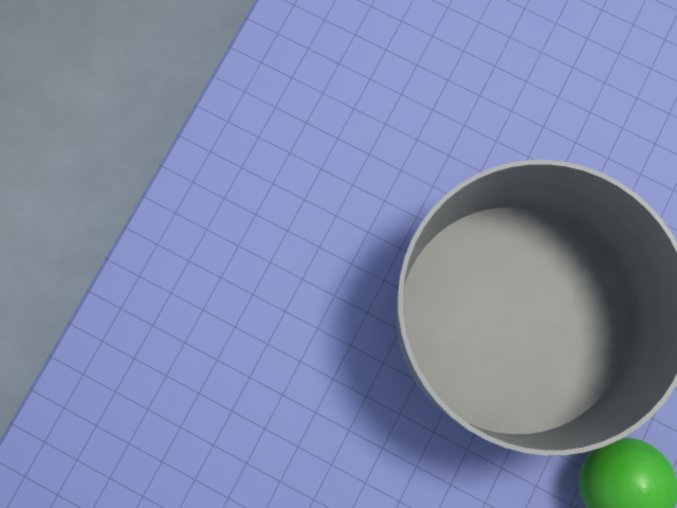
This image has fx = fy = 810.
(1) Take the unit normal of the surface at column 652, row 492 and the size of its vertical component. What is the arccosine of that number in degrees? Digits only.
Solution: 9
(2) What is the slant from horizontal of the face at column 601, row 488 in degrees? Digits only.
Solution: 51
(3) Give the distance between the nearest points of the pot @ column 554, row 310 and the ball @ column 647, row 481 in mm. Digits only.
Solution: 10
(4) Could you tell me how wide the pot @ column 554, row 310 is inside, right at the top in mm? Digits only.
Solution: 111
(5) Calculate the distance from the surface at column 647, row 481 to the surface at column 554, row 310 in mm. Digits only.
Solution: 84
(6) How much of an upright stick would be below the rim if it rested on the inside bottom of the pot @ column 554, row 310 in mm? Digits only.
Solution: 60
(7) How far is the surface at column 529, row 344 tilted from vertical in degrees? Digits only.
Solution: 90
